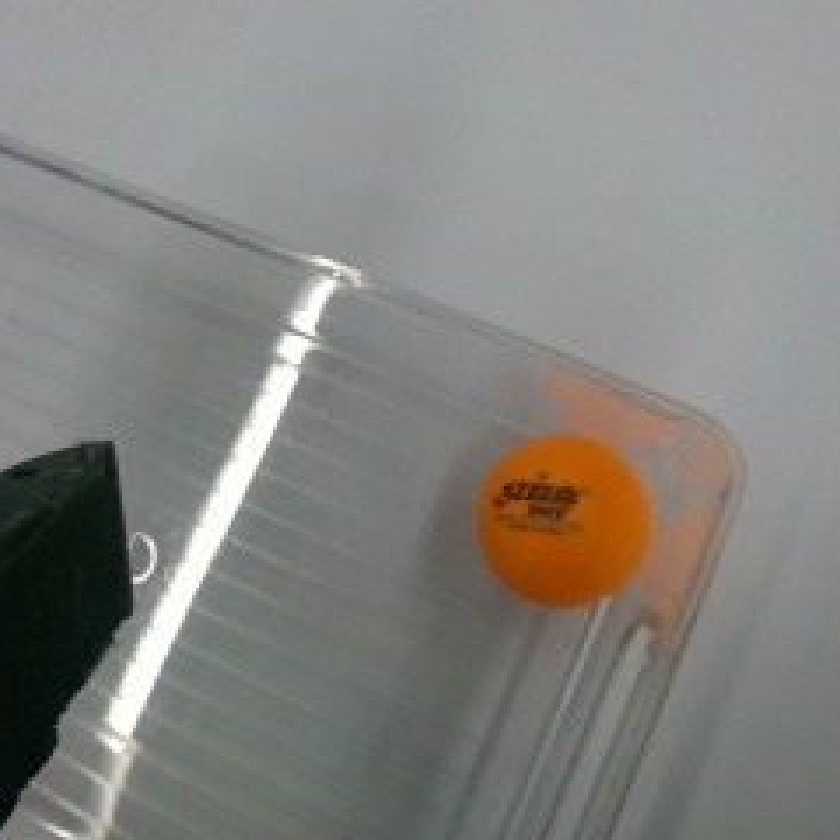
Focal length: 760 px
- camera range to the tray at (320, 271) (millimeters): 225
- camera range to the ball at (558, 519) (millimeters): 158
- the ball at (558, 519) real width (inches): 1.5
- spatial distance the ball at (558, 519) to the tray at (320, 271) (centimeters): 11.1
